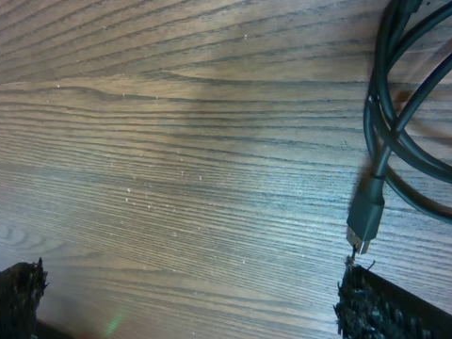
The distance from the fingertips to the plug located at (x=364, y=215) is 3.9 inches.
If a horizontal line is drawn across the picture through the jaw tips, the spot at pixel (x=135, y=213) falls above it.
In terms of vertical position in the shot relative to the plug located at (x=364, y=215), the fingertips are further down.
